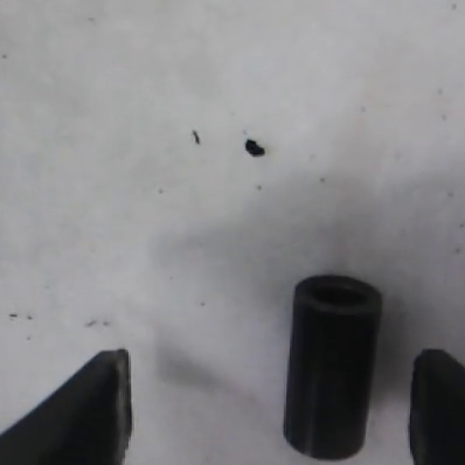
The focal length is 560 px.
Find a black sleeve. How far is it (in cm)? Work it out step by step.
Position in the image: (334, 365)
Edge pixels: (322, 459), (340, 276)
Size in the image = √((340 − 322)² + (459 − 276)²) = 184 px
Physical size ≈ 3.9 cm
Distance = focal length × physical size / size in the image = 560 × 3.9 / 184 = 11.9 cm
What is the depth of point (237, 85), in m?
0.118
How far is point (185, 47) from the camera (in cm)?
11.7
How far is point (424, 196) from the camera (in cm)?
12.1
